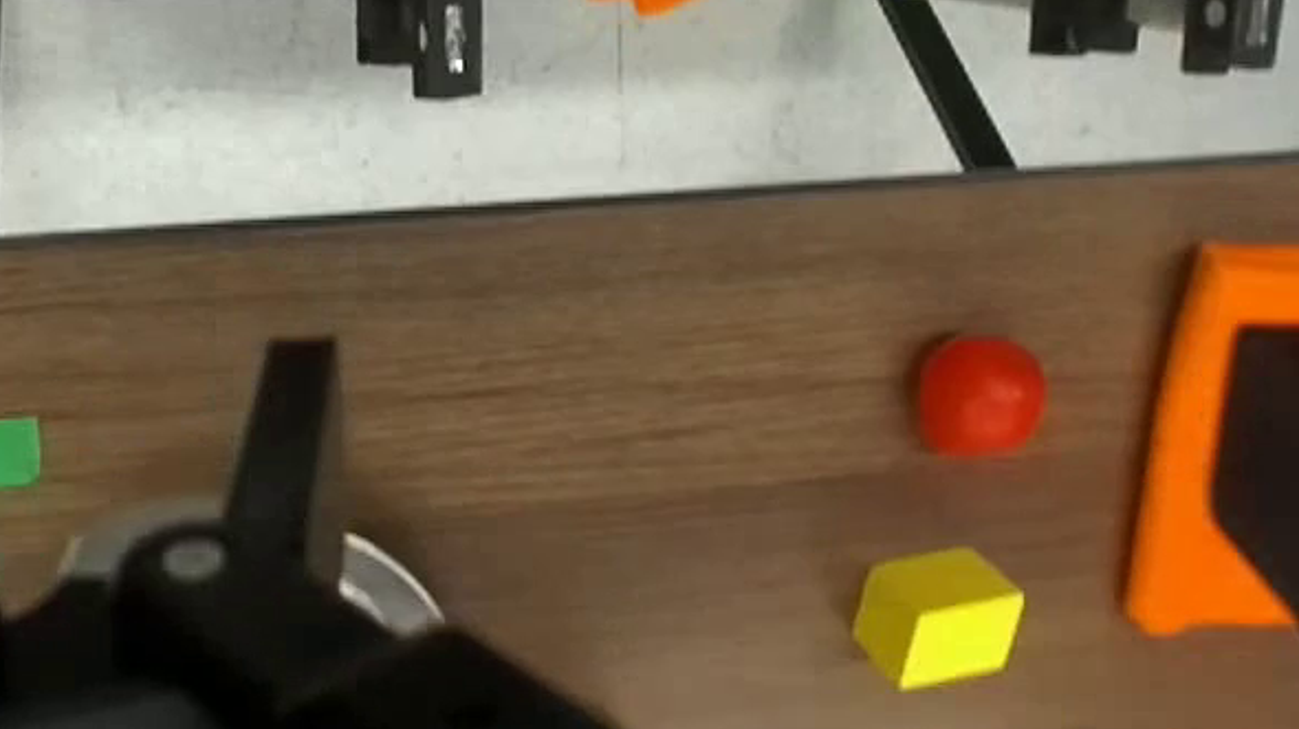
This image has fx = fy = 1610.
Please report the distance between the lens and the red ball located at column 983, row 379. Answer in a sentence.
Relative to the camera, the red ball located at column 983, row 379 sits at a depth of 566 mm.

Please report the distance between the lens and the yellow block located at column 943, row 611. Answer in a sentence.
Relative to the camera, the yellow block located at column 943, row 611 sits at a depth of 569 mm.

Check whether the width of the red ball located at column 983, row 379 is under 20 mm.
No.

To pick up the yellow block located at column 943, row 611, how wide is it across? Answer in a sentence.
To fit around the yellow block located at column 943, row 611, the fingers should spread 63 mm.

